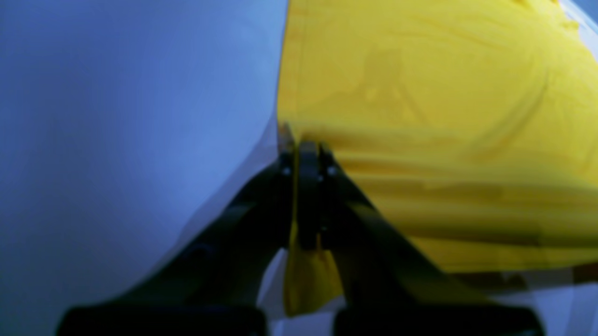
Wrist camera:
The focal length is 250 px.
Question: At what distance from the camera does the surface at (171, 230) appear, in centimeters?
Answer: 18.0 centimeters

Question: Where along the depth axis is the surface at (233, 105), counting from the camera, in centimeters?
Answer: 22.8 centimeters

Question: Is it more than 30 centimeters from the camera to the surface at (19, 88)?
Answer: no

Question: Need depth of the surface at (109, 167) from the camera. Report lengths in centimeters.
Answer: 18.4 centimeters

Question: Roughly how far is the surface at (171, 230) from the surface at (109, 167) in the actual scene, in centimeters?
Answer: 6.6 centimeters

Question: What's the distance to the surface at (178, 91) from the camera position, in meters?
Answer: 0.220 meters

